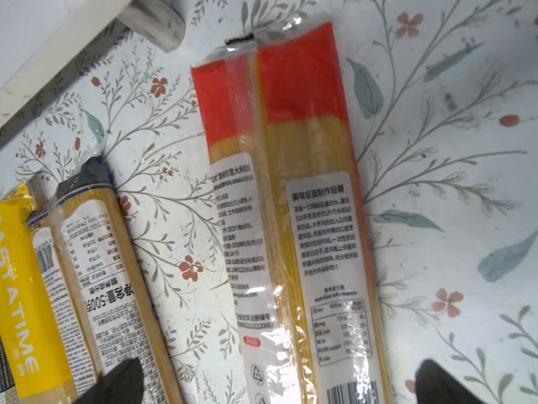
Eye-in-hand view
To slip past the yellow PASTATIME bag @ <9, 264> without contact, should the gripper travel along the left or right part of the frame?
Right.
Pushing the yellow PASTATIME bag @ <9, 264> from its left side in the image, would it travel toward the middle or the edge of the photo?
The middle.
